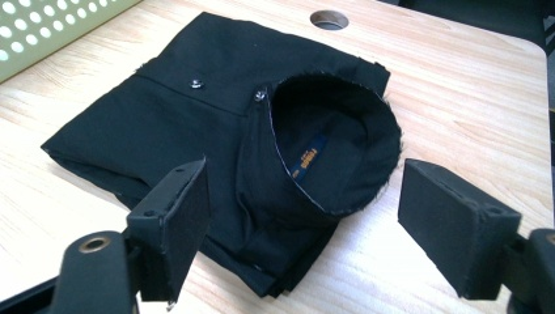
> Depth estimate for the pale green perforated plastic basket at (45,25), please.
28.3 cm
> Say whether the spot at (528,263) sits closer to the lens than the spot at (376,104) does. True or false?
true
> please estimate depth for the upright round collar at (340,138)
23.1 cm
